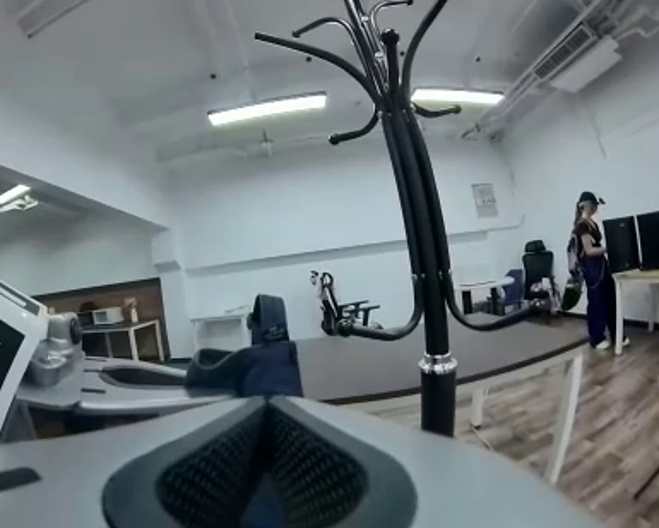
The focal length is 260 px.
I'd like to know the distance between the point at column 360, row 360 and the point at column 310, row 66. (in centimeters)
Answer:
around 292 centimeters
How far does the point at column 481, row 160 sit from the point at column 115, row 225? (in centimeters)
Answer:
around 582 centimeters
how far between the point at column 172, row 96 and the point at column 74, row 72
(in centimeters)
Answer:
around 109 centimeters
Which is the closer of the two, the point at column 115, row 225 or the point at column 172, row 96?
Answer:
the point at column 172, row 96
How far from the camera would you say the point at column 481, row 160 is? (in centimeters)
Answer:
around 397 centimeters
